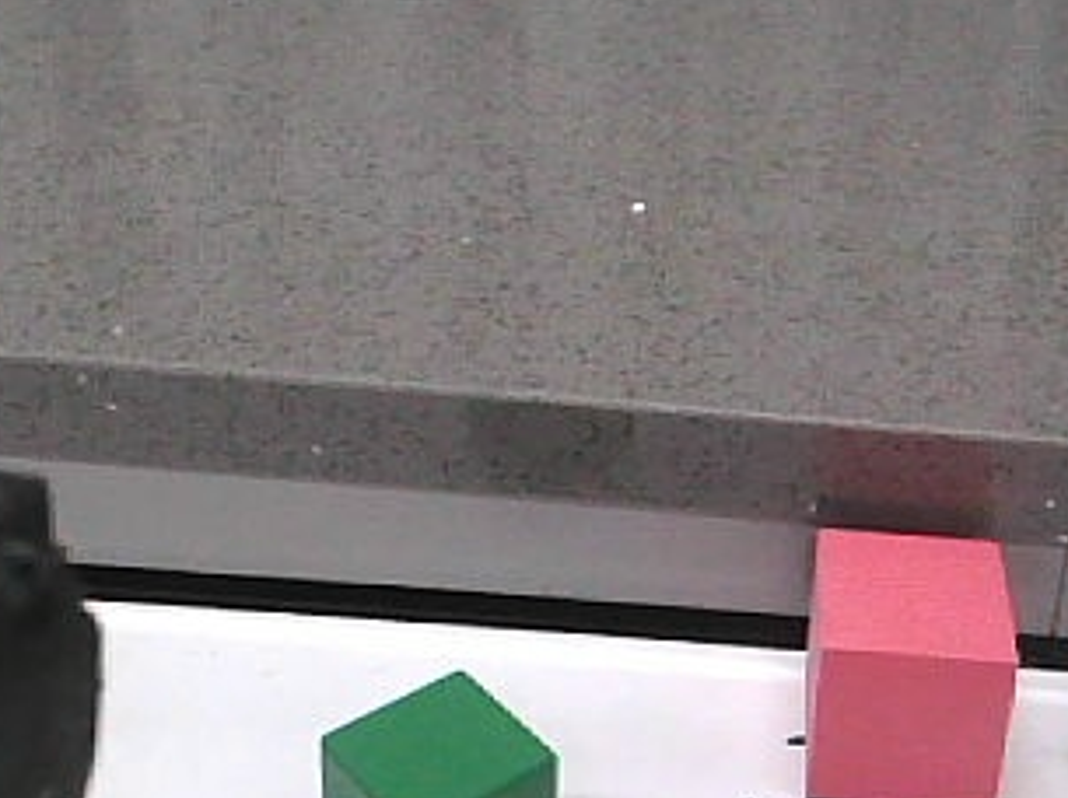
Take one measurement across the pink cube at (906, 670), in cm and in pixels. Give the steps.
True size ≈ 6.0 cm
Opposite edges: (810, 663), (1013, 679)
Size in pixels = √((1013 − 810)² + (679 − 663)²) = 204 px
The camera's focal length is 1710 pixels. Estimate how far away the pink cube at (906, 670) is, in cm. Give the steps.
Distance = focal length × true size / size in pixels = 1710 × 6.0 / 204 = 50.3 cm
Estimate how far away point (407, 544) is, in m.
0.596
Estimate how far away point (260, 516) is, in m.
0.593
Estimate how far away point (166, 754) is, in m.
0.535
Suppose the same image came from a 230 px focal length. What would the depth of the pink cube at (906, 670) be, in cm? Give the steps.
Distance = focal length × true size / size in pixels = 230 × 6.0 / 204 = 6.8 cm
